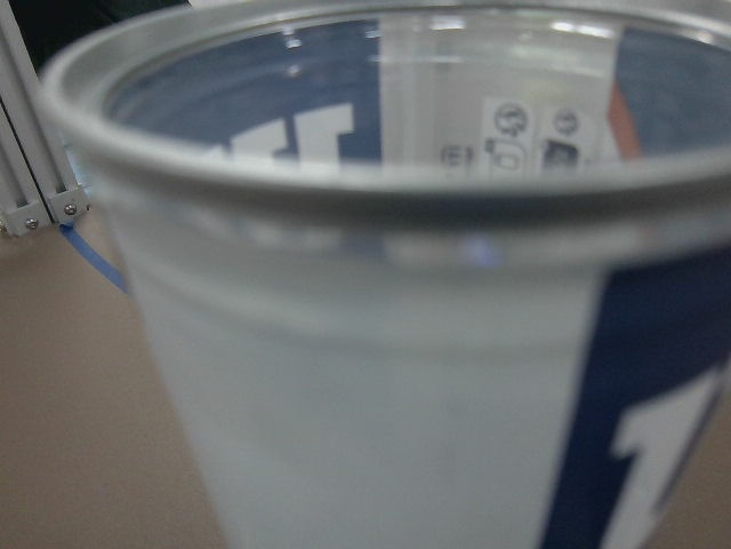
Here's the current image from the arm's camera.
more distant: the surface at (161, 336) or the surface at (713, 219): The surface at (161, 336)
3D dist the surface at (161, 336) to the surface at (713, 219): 285mm
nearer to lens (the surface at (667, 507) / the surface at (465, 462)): The surface at (465, 462)
